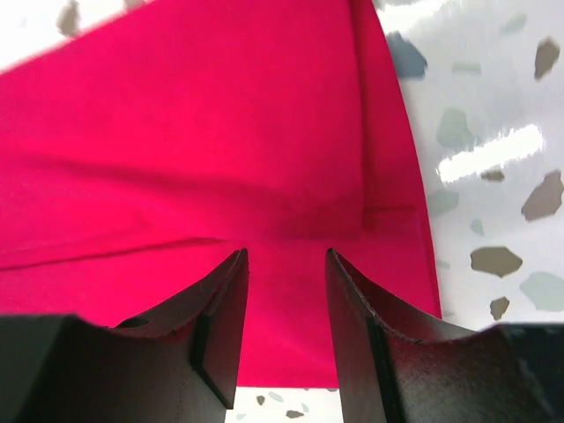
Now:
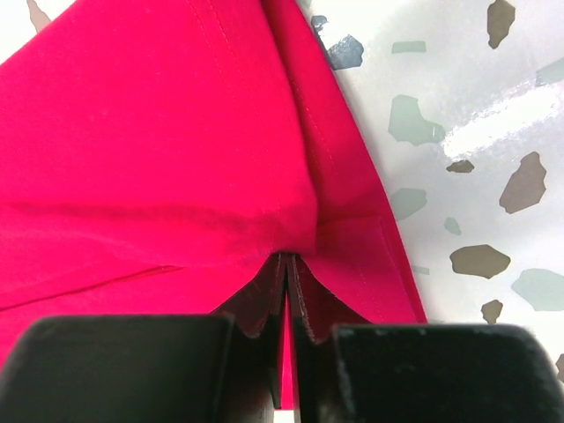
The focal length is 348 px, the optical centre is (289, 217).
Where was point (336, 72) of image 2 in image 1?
[400, 81]
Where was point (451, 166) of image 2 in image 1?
[485, 174]
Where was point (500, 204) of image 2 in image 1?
[522, 213]
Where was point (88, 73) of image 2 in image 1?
[171, 50]
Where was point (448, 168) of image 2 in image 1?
[482, 176]
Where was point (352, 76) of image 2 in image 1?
[413, 86]
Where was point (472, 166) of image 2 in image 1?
[503, 177]
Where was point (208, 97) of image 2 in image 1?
[280, 86]
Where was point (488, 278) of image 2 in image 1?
[501, 276]
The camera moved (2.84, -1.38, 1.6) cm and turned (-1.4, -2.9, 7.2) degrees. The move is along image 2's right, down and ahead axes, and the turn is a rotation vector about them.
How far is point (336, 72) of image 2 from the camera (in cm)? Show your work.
Same point in image 1: (400, 81)
Lens distortion: small
Corrected for the turn = (400, 81) rotated by (1.4, 2.9, -7.2) degrees = (402, 54)
Parallax in x = 402 - 336 = 66 px
Pixels from centre = 402 - 289 = 113 px
Depth = (focal length * move right - pixels from centre * move ahead) / parallax = (348 * 2.84 - 113 * 1.6) / 66 = (988.32 - 180.8) / 66 = 807.52 / 66 = 12.2 cm
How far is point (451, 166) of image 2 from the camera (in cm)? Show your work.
Same point in image 1: (485, 174)
Lens distortion: small
Corrected for the turn = (485, 174) rotated by (1.4, 2.9, -7.2) degrees = (502, 138)
Parallax in x = 502 - 451 = 51 px
Pixels from centre = 502 - 289 = 213 px
Depth = (focal length * move right - pixels from centre * move ahead) / parallax = (348 * 2.84 - 213 * 1.6) / 51 = (988.32 - 340.8) / 51 = 647.52 / 51 = 12.7 cm
